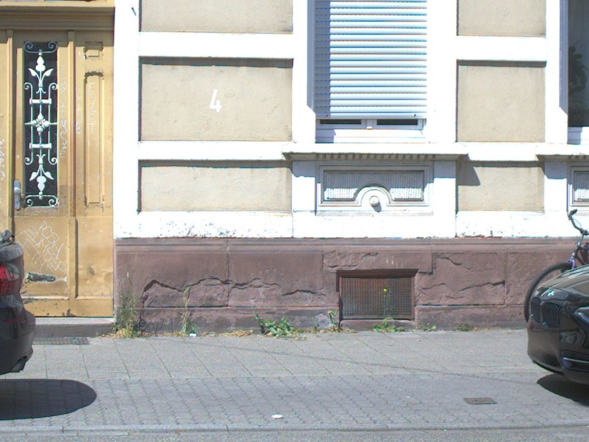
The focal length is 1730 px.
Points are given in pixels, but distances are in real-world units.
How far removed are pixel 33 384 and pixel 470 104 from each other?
5309 mm

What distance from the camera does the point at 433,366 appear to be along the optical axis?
532 inches

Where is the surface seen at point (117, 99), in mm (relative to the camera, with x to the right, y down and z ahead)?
(-1608, -1098, 15597)

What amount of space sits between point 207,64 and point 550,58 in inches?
125

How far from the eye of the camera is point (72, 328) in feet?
49.6

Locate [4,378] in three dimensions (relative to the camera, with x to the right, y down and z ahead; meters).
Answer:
(-1.78, 0.96, 10.58)

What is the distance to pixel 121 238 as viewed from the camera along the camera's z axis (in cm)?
1560

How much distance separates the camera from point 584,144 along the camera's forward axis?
53.0 feet

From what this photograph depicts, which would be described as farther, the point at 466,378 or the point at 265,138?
the point at 265,138

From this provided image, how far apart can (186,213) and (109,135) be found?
100cm

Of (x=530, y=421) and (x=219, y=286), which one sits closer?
(x=530, y=421)

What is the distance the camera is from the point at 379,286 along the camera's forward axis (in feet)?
51.3

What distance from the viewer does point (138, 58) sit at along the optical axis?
50.4ft

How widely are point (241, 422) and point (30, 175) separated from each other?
527cm

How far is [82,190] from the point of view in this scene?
1557 cm

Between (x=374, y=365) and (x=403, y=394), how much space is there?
1478 millimetres

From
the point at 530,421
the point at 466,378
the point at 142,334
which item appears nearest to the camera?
the point at 530,421

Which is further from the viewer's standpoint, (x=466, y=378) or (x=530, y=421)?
(x=466, y=378)

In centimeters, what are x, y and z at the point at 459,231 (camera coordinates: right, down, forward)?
(150, 9, 1577)

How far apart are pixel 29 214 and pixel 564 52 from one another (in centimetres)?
510

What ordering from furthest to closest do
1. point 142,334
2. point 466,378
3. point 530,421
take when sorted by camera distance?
point 142,334 → point 466,378 → point 530,421

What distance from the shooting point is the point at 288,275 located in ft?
50.7

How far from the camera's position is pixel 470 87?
621 inches
